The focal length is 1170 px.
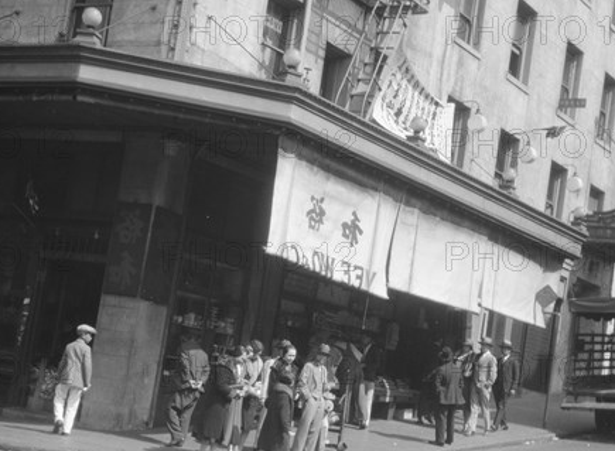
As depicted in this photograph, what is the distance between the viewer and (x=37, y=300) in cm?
2032

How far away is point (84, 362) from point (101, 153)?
4058 mm

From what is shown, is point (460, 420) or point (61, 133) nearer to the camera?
point (61, 133)

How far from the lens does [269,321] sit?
70.3ft

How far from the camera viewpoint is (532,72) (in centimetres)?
2977

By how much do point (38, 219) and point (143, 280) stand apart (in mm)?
2807

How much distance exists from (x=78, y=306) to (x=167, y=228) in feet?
7.26

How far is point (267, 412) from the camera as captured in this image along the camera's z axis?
637 inches

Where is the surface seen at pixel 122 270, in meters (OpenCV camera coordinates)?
(-3.01, 0.74, 19.06)

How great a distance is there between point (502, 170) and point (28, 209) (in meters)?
12.9

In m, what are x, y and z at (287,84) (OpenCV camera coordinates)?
(-0.29, -2.04, 16.88)

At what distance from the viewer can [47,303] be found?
20.3 metres

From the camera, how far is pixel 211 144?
19.6 meters

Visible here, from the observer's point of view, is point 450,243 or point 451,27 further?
point 451,27

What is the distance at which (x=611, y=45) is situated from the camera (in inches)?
1339

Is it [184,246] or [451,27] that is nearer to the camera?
[184,246]

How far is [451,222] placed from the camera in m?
22.0

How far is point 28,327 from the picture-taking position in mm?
20311

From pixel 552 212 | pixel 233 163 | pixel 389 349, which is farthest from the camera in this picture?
pixel 552 212

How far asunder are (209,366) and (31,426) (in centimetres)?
307

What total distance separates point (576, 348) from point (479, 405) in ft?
9.89

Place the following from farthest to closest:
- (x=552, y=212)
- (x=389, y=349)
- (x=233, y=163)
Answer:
1. (x=552, y=212)
2. (x=389, y=349)
3. (x=233, y=163)

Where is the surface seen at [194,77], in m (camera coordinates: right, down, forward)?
(-1.63, -2.14, 16.83)
